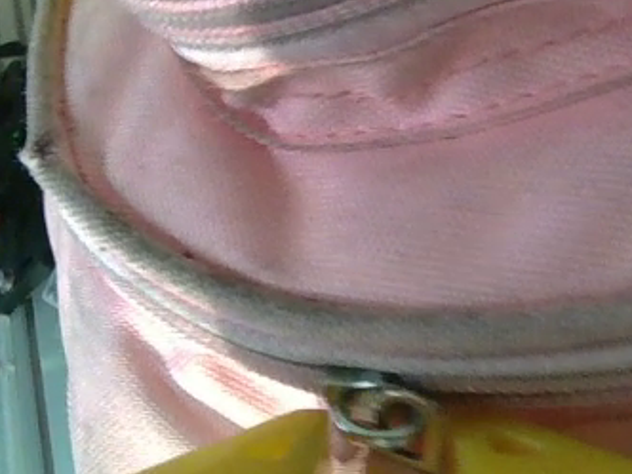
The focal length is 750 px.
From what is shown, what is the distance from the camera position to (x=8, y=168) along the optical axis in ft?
1.56

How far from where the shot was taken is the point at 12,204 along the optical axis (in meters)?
0.47

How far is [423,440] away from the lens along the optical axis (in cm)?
8.4

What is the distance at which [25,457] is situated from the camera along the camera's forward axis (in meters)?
0.40

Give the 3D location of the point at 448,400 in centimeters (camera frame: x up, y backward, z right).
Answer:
(-1.9, -8.7, 1.5)

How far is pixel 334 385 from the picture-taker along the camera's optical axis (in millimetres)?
88

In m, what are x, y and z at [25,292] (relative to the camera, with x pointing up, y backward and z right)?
(-0.031, -0.446, -0.165)

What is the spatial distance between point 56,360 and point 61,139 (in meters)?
0.31

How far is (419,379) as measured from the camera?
8.5 cm

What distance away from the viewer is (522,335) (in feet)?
0.26

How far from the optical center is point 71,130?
120 millimetres

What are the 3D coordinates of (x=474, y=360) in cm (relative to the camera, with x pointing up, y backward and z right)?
(-1.3, -8.2, 1.7)

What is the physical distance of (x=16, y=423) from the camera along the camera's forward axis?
0.41 m
